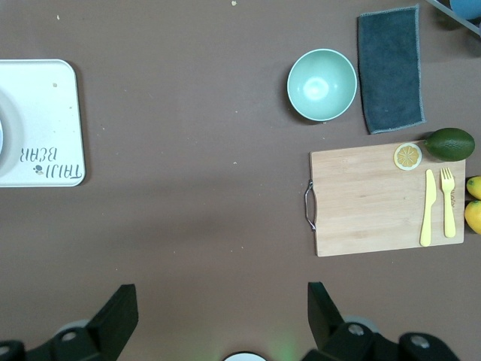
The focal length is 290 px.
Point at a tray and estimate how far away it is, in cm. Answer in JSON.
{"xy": [45, 120], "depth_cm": 62.0}
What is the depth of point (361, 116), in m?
0.612
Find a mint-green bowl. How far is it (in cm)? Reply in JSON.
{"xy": [321, 85], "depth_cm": 58.9}
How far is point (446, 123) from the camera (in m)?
0.613
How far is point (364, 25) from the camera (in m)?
0.575
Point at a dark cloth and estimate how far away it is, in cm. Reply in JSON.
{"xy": [390, 68], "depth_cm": 59.1}
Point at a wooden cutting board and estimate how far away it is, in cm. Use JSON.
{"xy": [368, 204], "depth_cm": 63.4}
